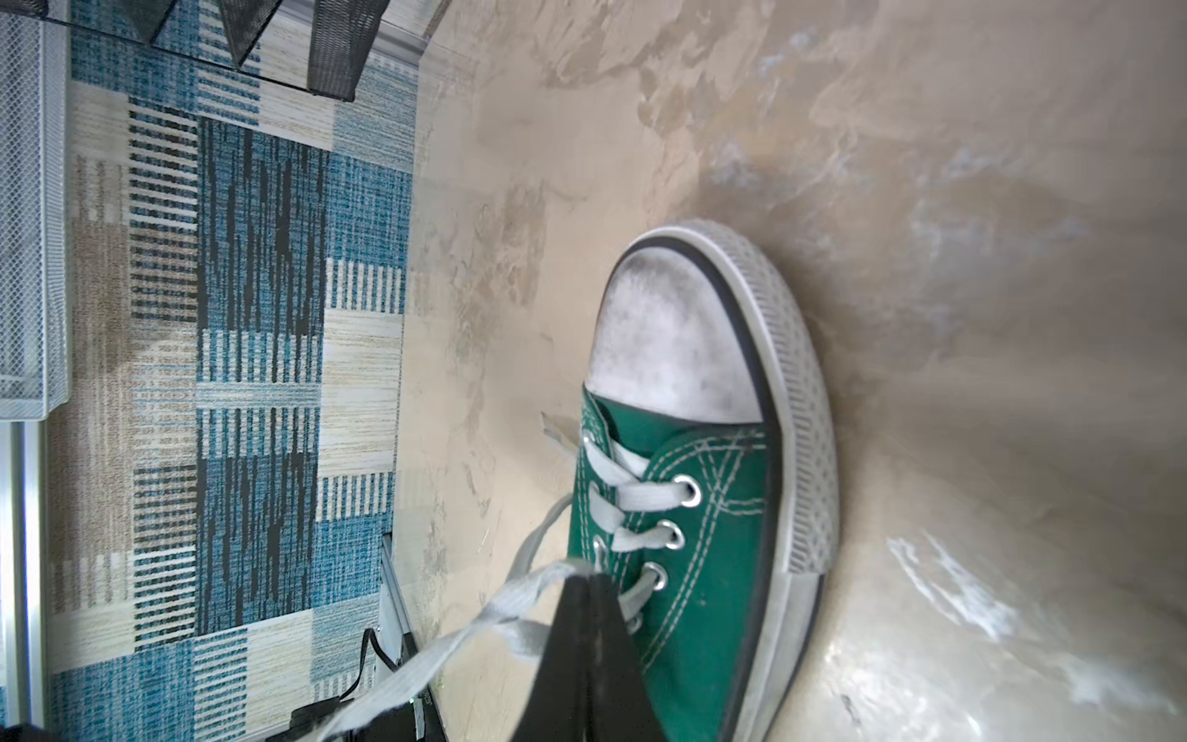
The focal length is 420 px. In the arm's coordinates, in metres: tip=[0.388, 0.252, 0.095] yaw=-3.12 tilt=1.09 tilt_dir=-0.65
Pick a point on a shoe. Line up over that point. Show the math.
Shoe: at (706, 462)
Where the gripper would land: (712, 565)
Offset right in the image: about 0.005 m
Offset up in the image: about 0.028 m
Image right, in the arm's axes = (cos(yaw), sin(yaw)) = (cos(-3.12), sin(-3.12)) = (-1.000, -0.022)
Image up, in the arm's axes = (-sin(yaw), cos(yaw)) = (0.022, -1.000)
Move = offset right * image right + offset up * image up = 0.005 * (-1.000, -0.022) + 0.028 * (0.022, -1.000) = (-0.004, -0.028) m
New position = tip + move = (0.388, 0.252) + (-0.004, -0.028) = (0.384, 0.224) m
Length of the move = sqrt((-0.004)^2 + (-0.028)^2) = 0.028 m
Lined up already (within 0.02 m)? 0.028 >= 0.02, so no
